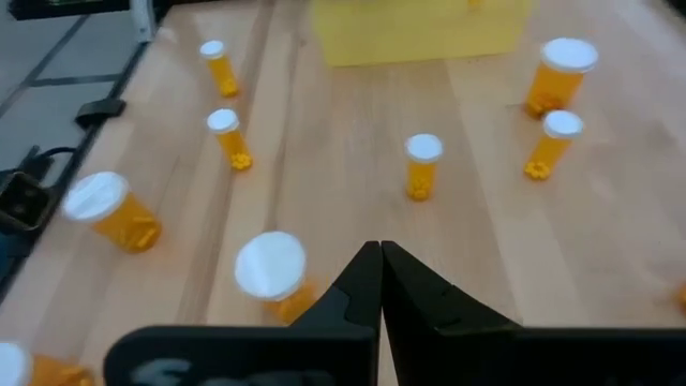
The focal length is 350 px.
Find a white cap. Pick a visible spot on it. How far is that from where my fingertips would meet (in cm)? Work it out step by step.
Where the fingertips would meet: pixel (378, 252), depth ≈ 10.9 cm
White cap: pixel (270, 261), depth ≈ 21.9 cm
Forward = object depth - fingertip depth = 21.9 - 10.9 = 11.0 cm
Right of the fingertips ≈ -5.8 cm
Down from the fingertips ≈ 2.4 cm
Total distance = √(forward² + right² + down²) = √(11.0² + (-5.8)² + 2.4²) = 12.7 cm
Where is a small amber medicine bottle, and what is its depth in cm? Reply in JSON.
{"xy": [563, 124], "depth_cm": 26.7}
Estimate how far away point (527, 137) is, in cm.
34.2
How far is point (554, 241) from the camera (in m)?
0.277
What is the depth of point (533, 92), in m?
0.349
